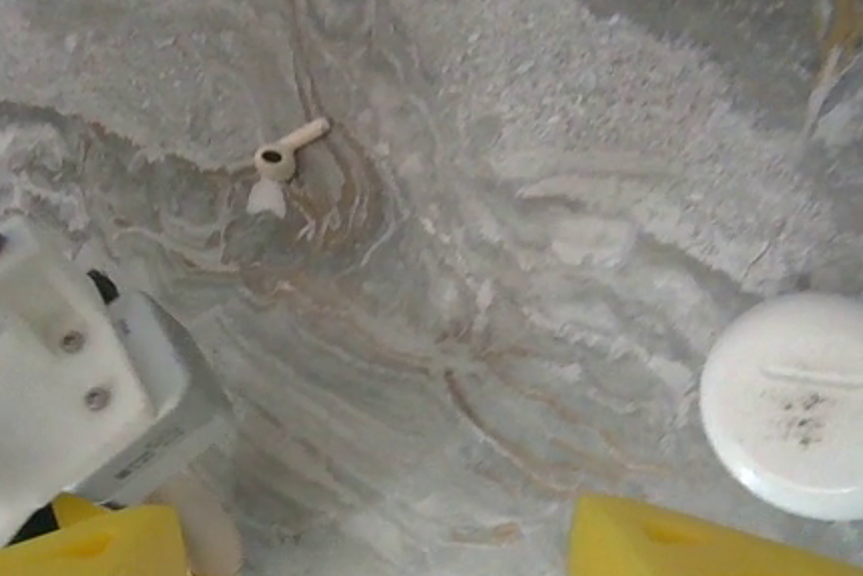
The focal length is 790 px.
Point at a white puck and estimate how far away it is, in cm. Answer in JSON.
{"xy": [827, 402], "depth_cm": 16.5}
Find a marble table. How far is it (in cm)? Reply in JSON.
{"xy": [627, 61], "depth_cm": 22.3}
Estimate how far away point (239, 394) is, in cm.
30.4
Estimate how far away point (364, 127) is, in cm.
28.1
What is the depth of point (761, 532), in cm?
18.9
